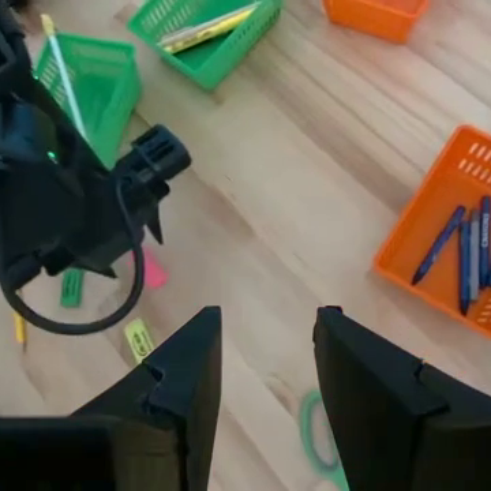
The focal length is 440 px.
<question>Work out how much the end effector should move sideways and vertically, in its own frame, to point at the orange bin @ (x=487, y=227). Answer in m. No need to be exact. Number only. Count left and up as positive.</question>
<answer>(-0.22, -0.07)</answer>
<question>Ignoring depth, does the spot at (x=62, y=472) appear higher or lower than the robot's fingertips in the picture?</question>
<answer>lower</answer>
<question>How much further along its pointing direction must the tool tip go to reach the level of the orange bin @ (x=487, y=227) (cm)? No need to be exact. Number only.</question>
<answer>29</answer>
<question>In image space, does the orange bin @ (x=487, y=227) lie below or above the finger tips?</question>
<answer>above</answer>
